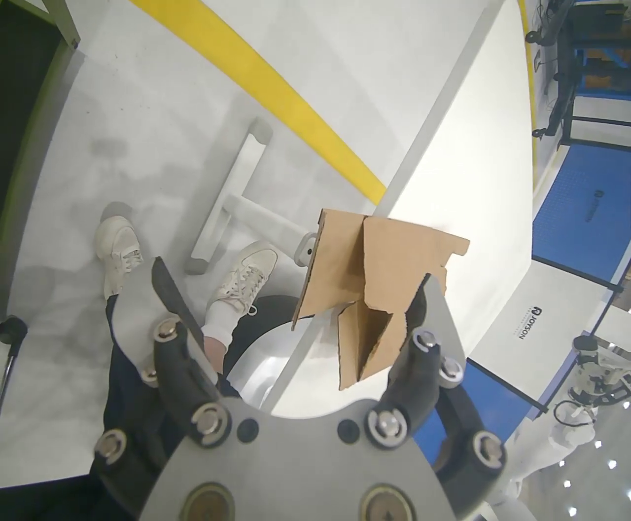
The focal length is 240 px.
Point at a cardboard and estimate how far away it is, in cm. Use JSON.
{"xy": [371, 265], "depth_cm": 17.6}
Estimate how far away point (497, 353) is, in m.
2.649
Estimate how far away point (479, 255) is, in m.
0.391
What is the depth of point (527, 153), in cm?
32.6
